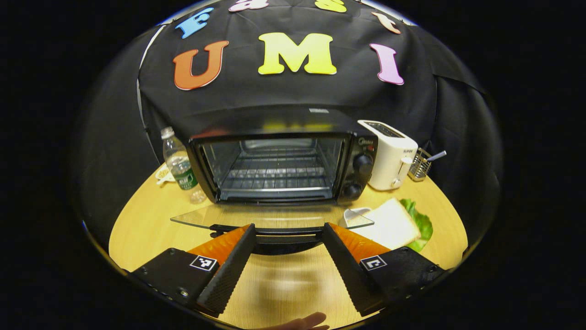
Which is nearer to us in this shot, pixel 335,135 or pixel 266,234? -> pixel 266,234
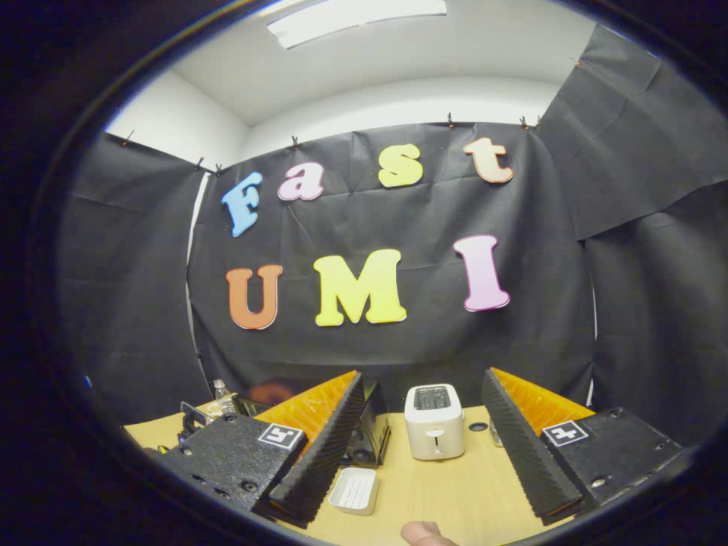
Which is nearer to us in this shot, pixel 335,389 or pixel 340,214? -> pixel 335,389
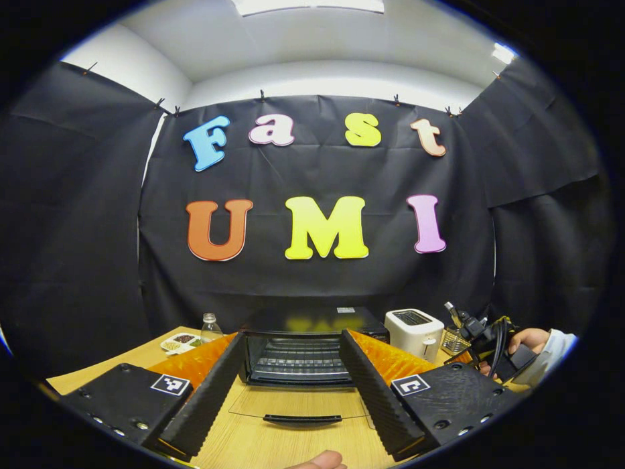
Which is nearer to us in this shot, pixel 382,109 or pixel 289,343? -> pixel 289,343
